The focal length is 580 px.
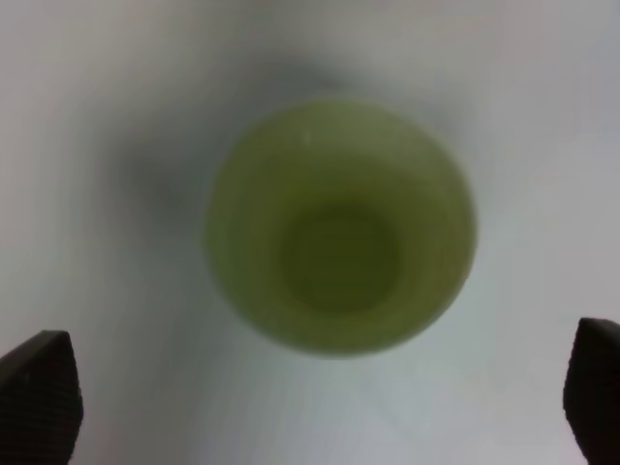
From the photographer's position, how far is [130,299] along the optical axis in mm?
269

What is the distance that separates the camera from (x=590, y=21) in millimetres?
282

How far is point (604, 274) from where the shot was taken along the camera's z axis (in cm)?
25.8

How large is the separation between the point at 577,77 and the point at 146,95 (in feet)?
0.680

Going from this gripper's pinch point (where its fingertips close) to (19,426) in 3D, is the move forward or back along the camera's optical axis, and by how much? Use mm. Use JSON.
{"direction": "back", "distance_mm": 24}

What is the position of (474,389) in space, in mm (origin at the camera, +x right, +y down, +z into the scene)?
(71, 65, 250)

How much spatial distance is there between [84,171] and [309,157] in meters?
0.109

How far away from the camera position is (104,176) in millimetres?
283

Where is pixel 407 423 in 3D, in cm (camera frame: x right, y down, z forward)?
(4.2, 7.9, 24.8)

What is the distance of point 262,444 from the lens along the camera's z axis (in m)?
0.252

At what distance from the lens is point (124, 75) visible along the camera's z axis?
0.294 metres

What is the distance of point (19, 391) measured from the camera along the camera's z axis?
9.6 cm

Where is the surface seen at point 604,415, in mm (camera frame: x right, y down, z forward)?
(55, 33, 108)

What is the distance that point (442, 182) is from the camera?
0.270m

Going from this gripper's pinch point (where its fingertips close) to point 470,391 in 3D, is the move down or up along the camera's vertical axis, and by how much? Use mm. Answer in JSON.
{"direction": "down", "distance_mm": 35}

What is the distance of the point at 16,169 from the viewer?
11.29 inches

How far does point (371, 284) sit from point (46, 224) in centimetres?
15.6

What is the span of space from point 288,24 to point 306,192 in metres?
0.088

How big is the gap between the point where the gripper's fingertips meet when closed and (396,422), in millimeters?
141

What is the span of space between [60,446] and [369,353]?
0.540ft

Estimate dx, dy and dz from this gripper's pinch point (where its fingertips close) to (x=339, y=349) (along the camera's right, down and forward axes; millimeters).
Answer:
(9, 19, 137)

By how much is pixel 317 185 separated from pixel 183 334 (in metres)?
0.092
